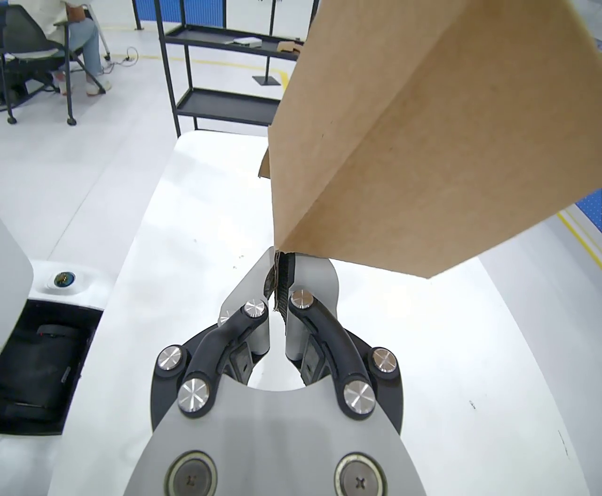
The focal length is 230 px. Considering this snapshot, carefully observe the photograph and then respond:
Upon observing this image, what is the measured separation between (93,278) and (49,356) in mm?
213

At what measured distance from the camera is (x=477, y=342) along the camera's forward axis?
306 mm

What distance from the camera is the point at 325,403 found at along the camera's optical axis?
58 millimetres

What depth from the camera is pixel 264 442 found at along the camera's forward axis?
2.03 inches

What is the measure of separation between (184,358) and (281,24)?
447.5 centimetres

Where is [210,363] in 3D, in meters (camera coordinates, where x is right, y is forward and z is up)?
(-0.022, 0.067, -0.035)

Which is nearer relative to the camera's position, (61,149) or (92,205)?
(92,205)

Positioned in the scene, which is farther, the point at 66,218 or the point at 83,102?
the point at 83,102

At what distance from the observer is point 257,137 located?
0.54 m

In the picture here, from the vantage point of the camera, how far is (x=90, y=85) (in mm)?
1685

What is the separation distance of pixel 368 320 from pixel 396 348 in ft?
0.16

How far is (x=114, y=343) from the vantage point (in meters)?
0.25

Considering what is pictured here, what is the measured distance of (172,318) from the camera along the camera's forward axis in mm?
278

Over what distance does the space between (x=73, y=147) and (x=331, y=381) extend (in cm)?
190.2

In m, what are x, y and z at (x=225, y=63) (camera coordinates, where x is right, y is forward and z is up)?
(-0.704, 2.522, 2.131)

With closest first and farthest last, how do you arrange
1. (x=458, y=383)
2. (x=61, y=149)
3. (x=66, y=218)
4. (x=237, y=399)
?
(x=237, y=399) < (x=458, y=383) < (x=66, y=218) < (x=61, y=149)

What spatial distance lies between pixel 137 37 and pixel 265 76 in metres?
1.85

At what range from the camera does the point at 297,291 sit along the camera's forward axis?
0.09 metres

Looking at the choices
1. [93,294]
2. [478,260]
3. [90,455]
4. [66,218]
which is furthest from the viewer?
[66,218]

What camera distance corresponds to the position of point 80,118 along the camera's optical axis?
1.49 metres

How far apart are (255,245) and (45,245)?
43.72 inches

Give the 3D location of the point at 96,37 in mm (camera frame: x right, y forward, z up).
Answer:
(-1438, 1560, 1606)

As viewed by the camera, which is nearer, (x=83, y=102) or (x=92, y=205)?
(x=92, y=205)
